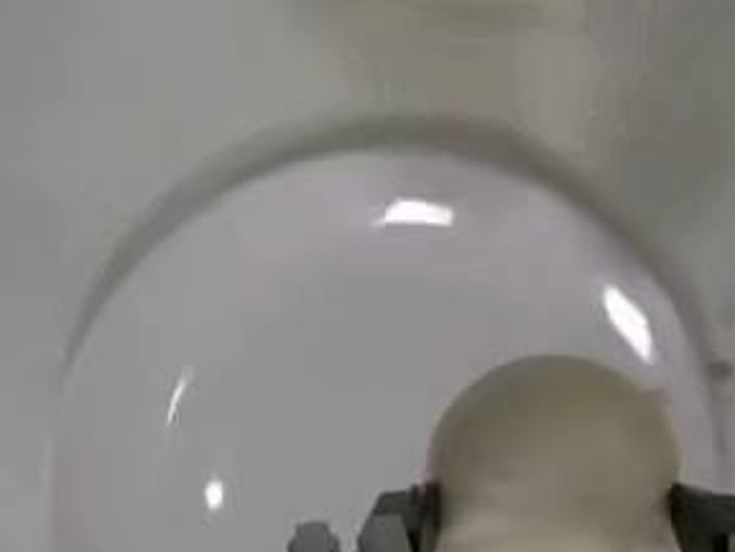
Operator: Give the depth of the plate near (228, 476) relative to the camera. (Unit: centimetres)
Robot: 36.7 cm.
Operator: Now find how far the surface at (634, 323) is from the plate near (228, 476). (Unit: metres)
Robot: 0.188 m.
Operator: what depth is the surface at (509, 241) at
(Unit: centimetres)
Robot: 36.6 cm.
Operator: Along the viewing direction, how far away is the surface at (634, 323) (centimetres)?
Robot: 36.7 cm.
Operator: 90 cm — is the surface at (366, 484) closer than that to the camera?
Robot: Yes.
